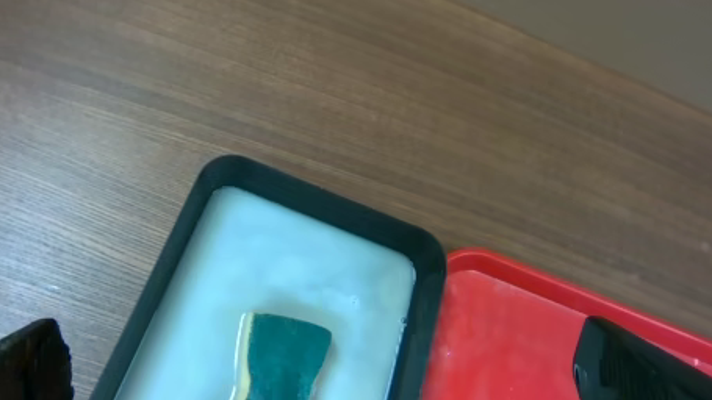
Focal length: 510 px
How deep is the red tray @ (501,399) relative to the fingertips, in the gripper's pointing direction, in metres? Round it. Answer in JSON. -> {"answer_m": 0.19}
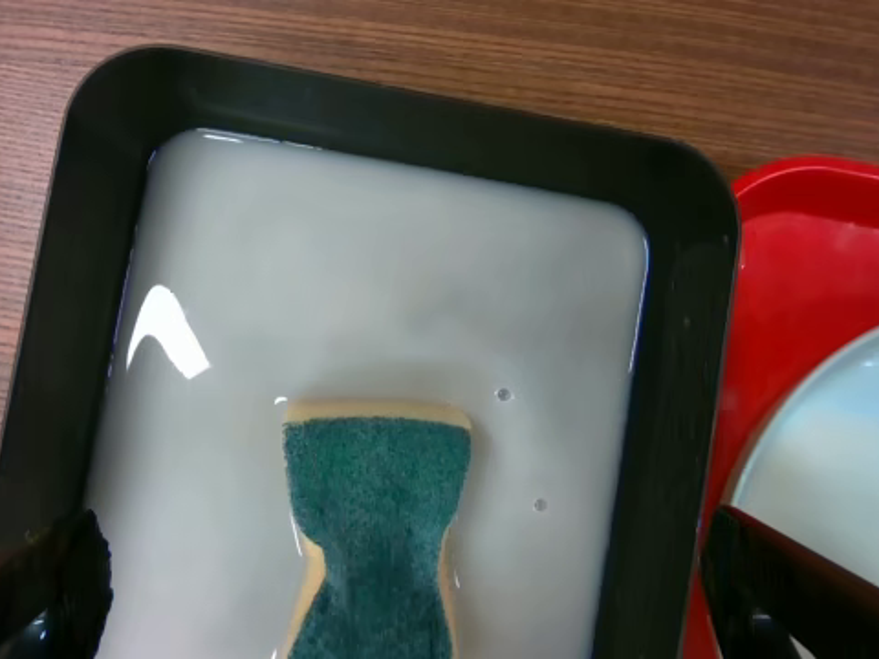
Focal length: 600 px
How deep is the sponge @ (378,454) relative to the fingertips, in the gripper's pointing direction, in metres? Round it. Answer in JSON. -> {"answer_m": 0.07}
